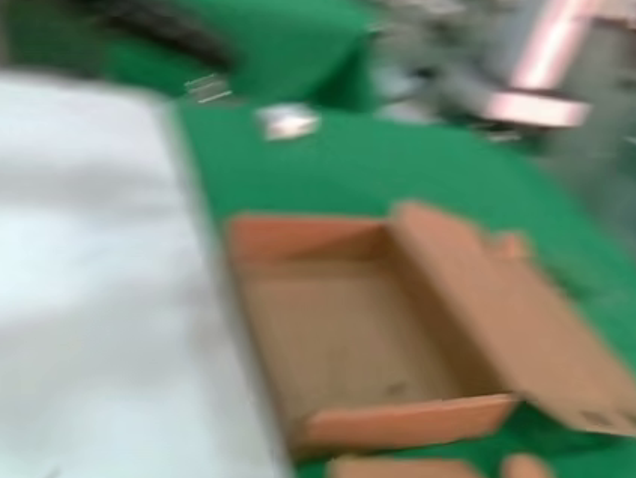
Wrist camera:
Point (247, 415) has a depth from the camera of 436 millimeters.
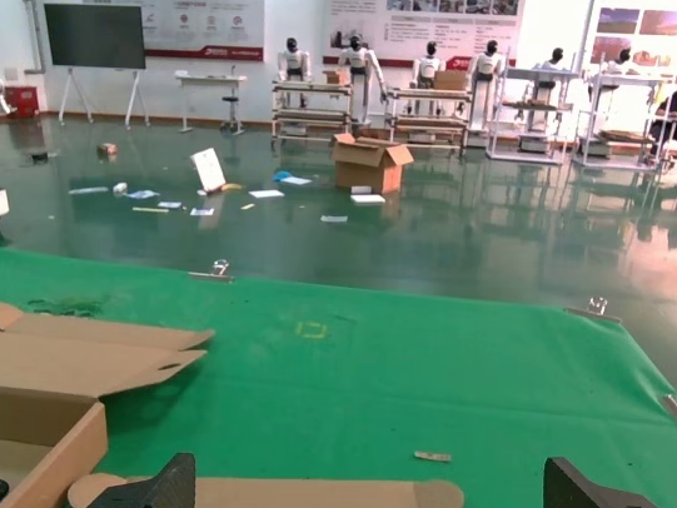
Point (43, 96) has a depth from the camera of 6767 millimeters.
